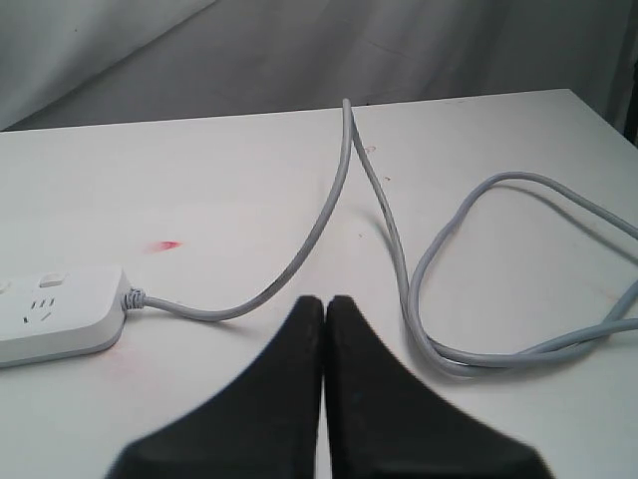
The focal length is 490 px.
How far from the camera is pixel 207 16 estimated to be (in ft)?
2.851

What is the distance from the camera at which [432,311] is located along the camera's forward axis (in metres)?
0.360

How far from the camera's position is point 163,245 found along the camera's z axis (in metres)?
0.449

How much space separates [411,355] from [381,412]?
0.274m

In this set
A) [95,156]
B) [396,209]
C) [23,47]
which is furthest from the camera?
[23,47]

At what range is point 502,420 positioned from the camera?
0.286 metres

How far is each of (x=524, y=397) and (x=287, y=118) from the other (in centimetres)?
47.6

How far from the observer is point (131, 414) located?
307 mm

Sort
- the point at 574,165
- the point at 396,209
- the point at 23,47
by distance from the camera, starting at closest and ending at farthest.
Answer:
1. the point at 396,209
2. the point at 574,165
3. the point at 23,47

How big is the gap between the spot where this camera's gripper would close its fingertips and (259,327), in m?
0.247

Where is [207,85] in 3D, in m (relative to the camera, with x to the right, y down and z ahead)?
(-0.209, -0.254, 0.935)

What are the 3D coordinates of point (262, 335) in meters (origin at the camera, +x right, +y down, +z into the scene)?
(-0.040, 0.083, 0.352)

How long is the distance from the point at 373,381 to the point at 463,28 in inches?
37.00

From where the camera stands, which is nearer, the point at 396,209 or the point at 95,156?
the point at 396,209

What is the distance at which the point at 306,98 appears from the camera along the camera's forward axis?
96.8 centimetres

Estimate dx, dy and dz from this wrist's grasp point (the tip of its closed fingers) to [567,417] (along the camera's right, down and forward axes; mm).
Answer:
(142, 80, 165)

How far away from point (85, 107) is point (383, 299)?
80.2 centimetres

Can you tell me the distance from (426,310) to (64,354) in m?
0.257

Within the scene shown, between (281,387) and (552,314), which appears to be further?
(552,314)

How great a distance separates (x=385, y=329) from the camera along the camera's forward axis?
34.9 cm

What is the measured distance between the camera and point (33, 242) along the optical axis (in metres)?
0.470

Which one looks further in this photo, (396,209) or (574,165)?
(574,165)

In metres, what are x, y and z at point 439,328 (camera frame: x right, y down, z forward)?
(0.085, 0.077, 0.346)

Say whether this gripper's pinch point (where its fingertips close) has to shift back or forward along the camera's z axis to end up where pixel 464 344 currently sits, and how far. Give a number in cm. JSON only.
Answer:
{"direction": "forward", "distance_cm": 21.3}

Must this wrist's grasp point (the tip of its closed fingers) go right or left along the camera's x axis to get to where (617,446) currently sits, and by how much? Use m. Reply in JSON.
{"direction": "right", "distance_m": 0.161}

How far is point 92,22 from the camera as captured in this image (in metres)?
0.855

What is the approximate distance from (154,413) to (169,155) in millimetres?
364
